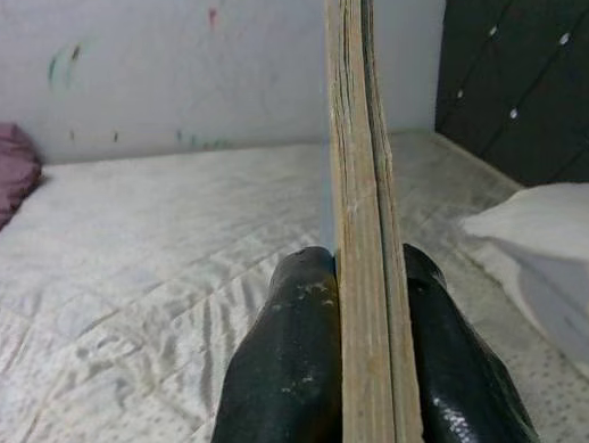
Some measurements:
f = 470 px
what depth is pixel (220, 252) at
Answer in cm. 90.2
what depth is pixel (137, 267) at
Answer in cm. 87.4
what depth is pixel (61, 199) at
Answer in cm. 117.0
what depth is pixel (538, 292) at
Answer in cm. 63.3
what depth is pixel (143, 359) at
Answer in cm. 65.6
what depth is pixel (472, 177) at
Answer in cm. 117.3
